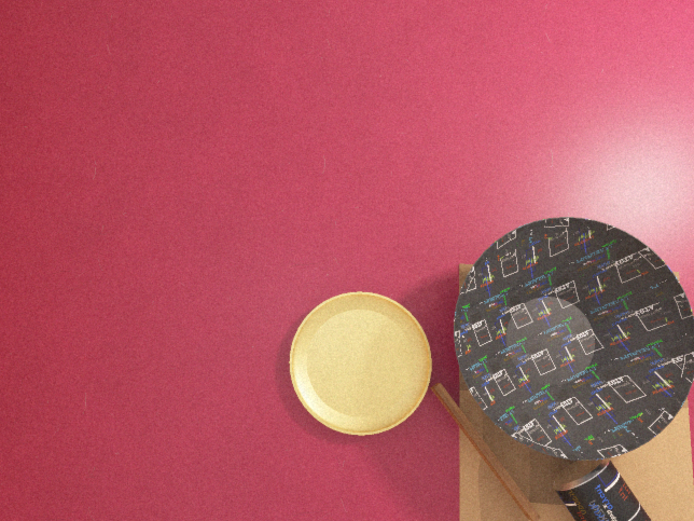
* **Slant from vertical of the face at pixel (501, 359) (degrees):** 50
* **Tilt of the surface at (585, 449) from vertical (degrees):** 40
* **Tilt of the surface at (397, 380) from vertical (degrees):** 90
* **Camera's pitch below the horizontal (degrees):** 77
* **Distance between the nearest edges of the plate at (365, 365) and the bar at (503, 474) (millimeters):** 4
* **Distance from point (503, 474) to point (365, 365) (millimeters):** 190
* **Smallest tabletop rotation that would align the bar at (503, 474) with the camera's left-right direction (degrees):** 54
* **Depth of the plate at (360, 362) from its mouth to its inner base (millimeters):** 9
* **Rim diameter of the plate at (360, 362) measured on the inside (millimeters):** 157
